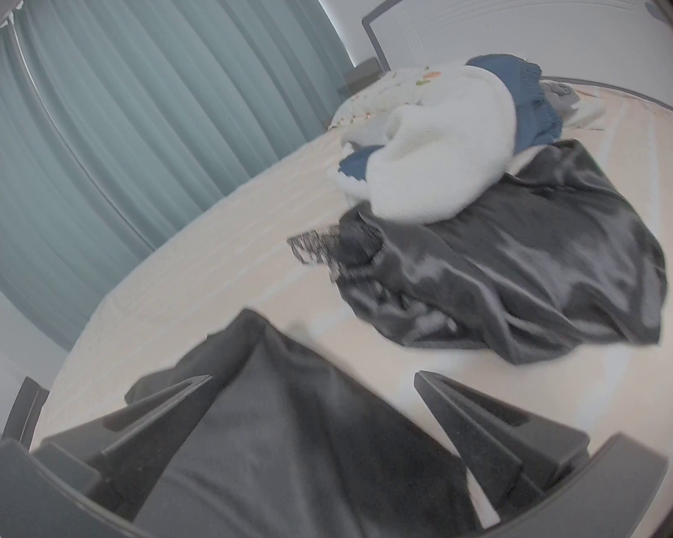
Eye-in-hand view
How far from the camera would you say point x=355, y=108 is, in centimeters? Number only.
72.5
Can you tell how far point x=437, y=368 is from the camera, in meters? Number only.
0.110
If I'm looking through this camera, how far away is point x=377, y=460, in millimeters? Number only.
77
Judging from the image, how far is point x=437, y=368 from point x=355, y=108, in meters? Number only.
0.902
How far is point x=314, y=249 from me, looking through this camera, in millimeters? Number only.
131
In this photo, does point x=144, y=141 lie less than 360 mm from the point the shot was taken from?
nope
